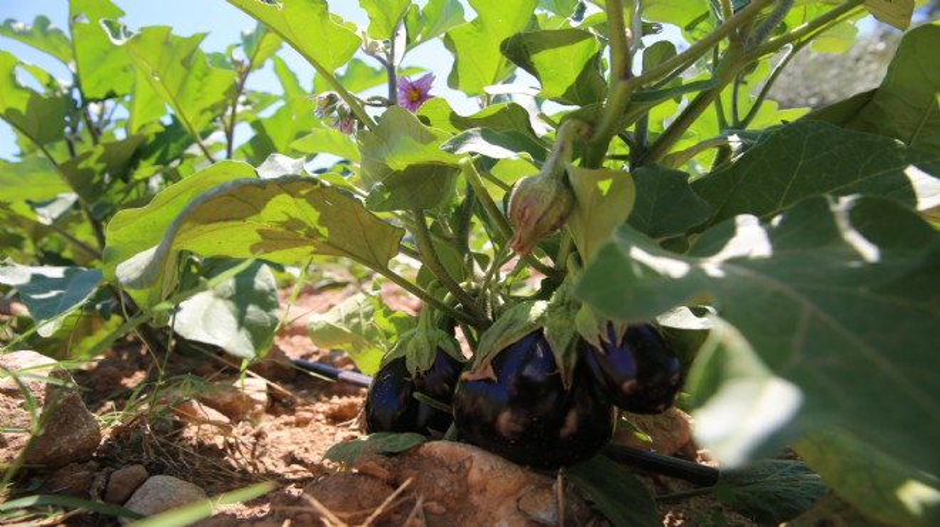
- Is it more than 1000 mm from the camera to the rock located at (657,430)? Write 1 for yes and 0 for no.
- 0
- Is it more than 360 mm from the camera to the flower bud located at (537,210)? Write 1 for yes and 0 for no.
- 1
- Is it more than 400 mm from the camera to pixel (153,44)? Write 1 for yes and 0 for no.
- 1
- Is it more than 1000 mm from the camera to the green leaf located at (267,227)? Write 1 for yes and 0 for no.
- 0
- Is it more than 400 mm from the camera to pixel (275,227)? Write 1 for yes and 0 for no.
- 1
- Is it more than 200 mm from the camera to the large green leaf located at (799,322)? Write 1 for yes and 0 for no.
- 1
